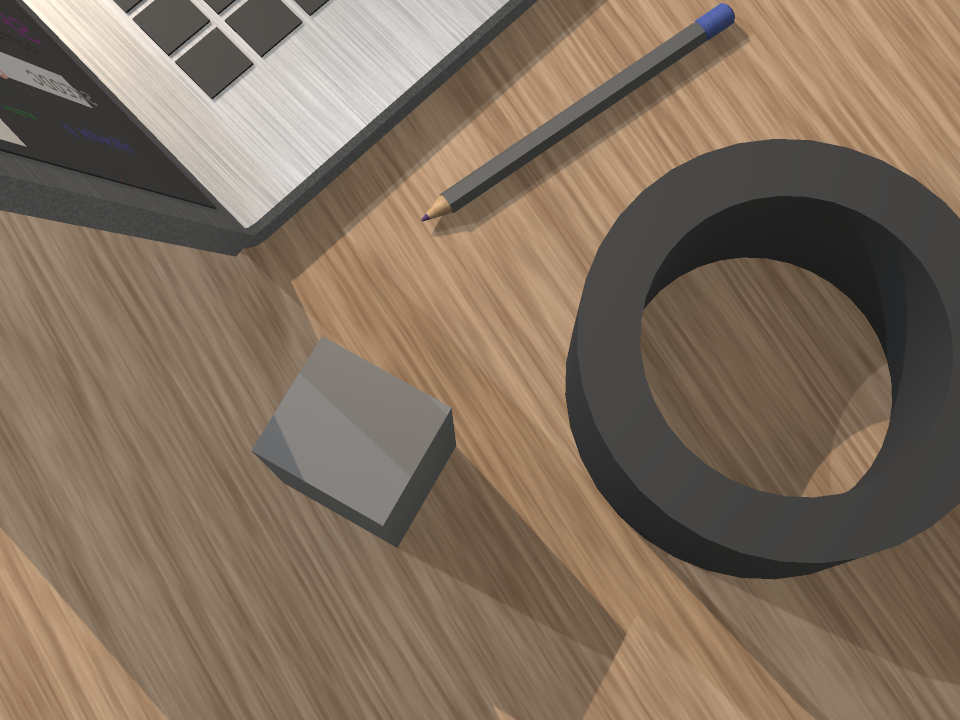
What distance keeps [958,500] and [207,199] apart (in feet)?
0.68

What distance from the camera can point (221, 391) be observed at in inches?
14.07

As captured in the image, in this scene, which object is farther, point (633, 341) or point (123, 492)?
point (123, 492)

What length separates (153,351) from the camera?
1.182ft

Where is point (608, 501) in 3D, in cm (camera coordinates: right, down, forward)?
(3.5, 3.9, 34.8)

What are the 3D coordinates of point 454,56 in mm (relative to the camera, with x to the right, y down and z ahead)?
(-7, -88, 370)

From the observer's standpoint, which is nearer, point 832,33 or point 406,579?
point 406,579

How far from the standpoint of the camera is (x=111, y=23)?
0.37 metres

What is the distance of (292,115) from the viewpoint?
364 mm

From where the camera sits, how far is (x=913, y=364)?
33.9 cm

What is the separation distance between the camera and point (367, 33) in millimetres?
370

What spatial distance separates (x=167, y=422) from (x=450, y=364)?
80 millimetres

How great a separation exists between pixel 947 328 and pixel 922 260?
0.059 feet

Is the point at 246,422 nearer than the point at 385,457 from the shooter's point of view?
No

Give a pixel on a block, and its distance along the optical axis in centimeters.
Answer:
[358, 441], 30.2 centimeters

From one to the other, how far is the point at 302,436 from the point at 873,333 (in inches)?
6.54

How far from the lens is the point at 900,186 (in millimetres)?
320

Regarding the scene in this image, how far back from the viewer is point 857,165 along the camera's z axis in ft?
1.06
